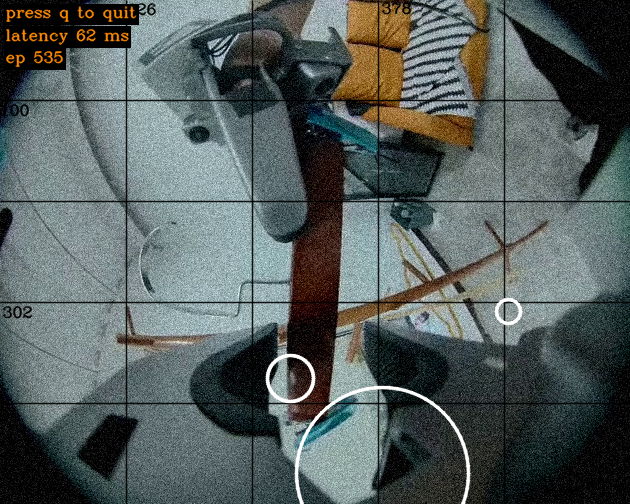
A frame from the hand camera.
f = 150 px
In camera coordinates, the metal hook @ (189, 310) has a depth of 809 millimeters.
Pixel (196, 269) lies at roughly 1033 millimeters from the camera.
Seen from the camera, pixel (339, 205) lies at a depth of 101 millimeters.
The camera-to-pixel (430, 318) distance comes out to 793 millimeters.
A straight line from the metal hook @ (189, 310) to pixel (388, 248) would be 1571 millimeters long.
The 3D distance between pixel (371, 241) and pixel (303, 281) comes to 1204 millimeters.
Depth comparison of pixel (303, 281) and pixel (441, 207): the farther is pixel (441, 207).
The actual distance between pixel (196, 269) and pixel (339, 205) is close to 1379 millimeters.
